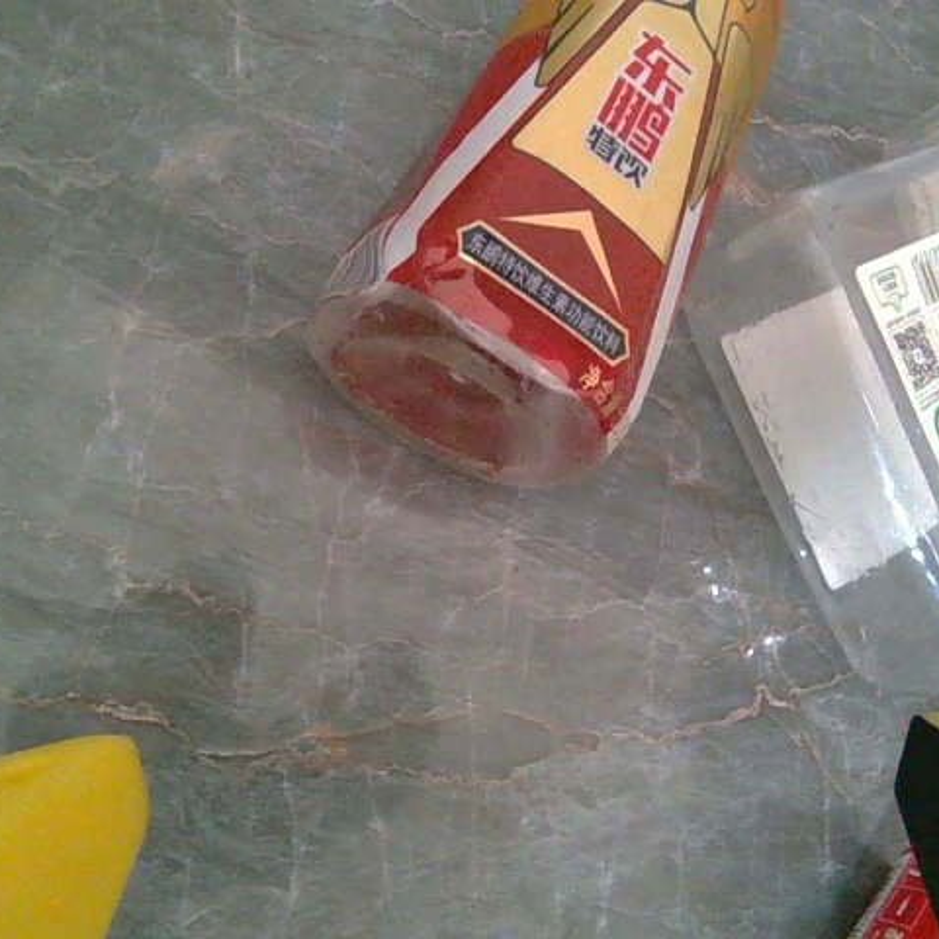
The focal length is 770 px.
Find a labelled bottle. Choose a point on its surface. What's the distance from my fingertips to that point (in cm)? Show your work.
Where the fingertips would meet: at (518, 756), depth ≈ 9.4 cm
Labelled bottle: at (490, 321), depth ≈ 13.6 cm
Ahead = object depth - fingertip depth = 13.6 - 9.4 = 4.2 cm
Right of the fingertips ≈ -0.5 cm
Down from the fingertips ≈ -6.1 cm
Total distance = √(ahead² + right² + down²) = √(4.2² + (-0.5)² + (-6.1)²) = 7.4 cm
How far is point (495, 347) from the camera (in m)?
0.137
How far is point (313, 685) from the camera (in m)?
0.176
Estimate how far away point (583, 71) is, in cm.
15.3
